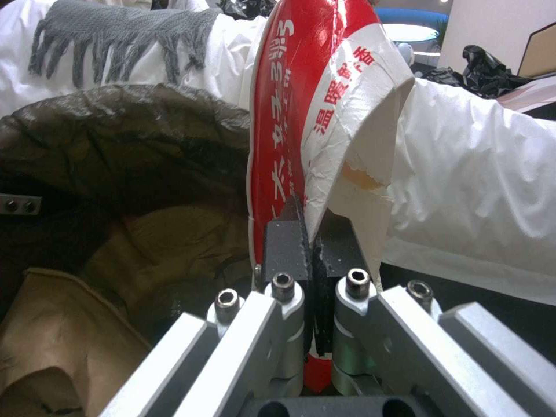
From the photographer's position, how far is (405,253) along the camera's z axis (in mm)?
507

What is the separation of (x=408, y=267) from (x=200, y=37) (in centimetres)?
55.3

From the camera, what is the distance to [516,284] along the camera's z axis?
17.92 inches

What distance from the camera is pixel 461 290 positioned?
1.760ft

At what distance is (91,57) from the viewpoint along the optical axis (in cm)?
61.9

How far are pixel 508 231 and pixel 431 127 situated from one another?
0.562ft

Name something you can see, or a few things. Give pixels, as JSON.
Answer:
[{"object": "packet", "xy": [313, 110]}]

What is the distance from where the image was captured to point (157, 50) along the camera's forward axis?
58.7 centimetres

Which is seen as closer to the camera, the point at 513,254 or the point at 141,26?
the point at 513,254

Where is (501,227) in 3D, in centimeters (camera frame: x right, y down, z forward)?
(35.7, 2.3, 44.2)

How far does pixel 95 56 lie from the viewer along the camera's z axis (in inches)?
24.17

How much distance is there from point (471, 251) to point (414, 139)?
0.560ft

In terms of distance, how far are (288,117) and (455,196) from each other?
1.397ft

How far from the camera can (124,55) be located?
1.925ft

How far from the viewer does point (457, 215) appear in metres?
0.461

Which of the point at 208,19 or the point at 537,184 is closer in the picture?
the point at 537,184

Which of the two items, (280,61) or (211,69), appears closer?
(280,61)

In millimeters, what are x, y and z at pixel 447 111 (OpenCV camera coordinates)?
(291, -125, 476)
